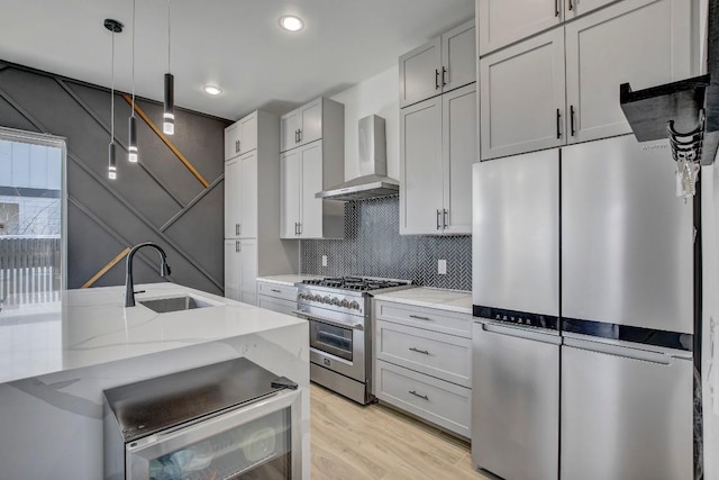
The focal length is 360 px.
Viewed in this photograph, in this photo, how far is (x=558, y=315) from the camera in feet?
5.77

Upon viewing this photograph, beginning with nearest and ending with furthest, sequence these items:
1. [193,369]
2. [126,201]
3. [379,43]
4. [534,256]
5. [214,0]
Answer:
[193,369] < [534,256] < [214,0] < [379,43] < [126,201]

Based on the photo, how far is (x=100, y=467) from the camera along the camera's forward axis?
3.82 feet

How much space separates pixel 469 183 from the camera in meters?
2.58

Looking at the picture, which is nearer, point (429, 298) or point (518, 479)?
point (518, 479)

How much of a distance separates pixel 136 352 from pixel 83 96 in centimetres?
366

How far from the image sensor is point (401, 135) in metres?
3.00

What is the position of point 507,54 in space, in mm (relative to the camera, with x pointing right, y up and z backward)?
(819, 1027, -2018)

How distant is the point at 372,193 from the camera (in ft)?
11.2

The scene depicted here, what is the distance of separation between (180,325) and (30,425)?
0.59 m

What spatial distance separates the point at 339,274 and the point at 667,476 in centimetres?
302

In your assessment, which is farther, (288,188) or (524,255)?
(288,188)

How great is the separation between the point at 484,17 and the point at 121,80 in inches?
135

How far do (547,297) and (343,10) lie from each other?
231cm

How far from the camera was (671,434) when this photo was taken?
1.46 meters

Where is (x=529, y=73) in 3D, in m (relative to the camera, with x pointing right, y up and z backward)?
(0.91, 0.89, -1.94)

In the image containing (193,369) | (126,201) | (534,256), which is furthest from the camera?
(126,201)

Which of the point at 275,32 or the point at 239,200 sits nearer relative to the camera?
the point at 275,32

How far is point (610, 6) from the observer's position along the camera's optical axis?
1677 millimetres

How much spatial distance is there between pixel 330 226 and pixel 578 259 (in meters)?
2.54

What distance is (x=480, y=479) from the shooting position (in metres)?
2.04

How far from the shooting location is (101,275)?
12.4 ft

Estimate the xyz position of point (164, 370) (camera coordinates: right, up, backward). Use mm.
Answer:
(-680, -455, -1271)
